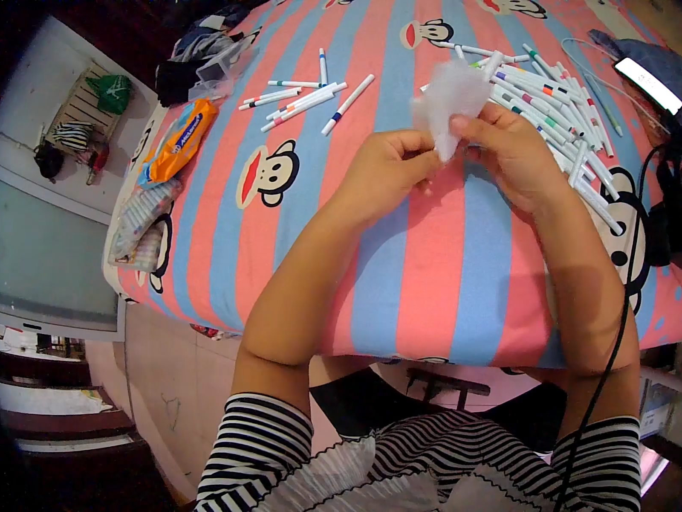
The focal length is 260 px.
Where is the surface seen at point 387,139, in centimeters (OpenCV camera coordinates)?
(3.9, -10.2, 21.3)

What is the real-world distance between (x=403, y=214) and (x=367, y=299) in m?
0.101

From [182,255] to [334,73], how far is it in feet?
1.329

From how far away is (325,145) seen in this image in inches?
13.57

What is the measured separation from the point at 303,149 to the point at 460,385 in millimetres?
828

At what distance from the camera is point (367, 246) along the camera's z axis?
293 mm

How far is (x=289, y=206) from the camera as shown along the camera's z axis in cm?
33.9

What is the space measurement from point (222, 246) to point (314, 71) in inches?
13.32

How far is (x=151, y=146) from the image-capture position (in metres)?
0.559

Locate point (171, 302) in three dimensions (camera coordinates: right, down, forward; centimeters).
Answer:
(-32.9, 8.7, 42.3)

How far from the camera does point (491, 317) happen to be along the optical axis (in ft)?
0.770

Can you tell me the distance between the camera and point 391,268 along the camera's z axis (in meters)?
0.280

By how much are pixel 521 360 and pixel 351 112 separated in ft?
1.314

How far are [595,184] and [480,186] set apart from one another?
0.161 metres

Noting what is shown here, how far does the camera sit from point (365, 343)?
0.299 metres

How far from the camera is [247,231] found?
0.352m

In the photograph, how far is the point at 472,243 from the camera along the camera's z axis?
0.247 m

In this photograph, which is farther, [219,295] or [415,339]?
[219,295]

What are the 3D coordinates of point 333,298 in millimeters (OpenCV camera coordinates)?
(-9, 47, 287)
